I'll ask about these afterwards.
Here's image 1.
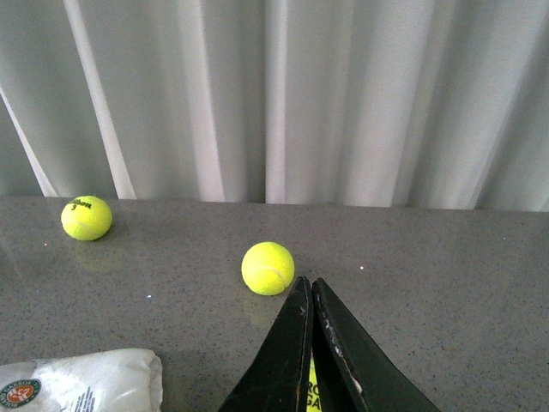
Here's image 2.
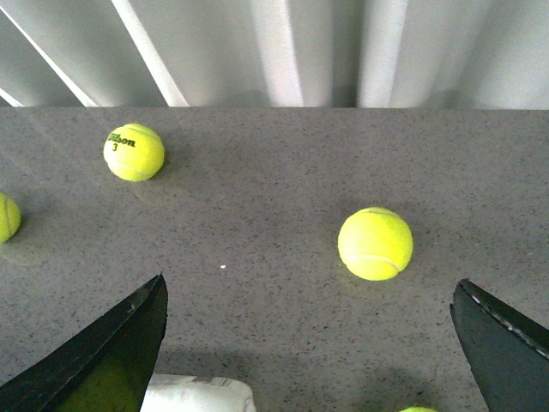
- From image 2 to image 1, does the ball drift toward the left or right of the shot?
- Left
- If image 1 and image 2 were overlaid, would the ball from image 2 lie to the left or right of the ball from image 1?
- Right
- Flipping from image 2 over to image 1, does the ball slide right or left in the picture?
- Left
